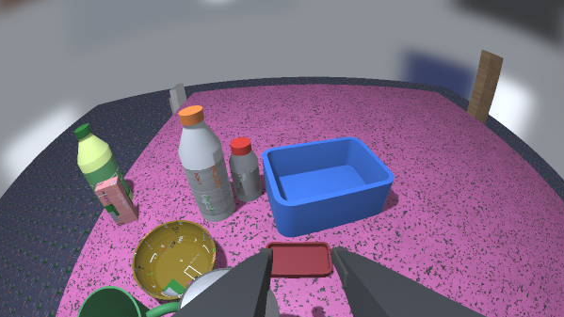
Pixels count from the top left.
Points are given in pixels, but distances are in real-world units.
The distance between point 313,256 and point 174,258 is 18.8 cm.
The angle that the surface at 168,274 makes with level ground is 0 degrees.
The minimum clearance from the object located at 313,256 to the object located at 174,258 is 5.7 cm.
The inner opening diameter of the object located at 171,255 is 11.0 cm.
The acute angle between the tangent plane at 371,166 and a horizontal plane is 90 degrees.
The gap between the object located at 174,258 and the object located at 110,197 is 7.9 cm.
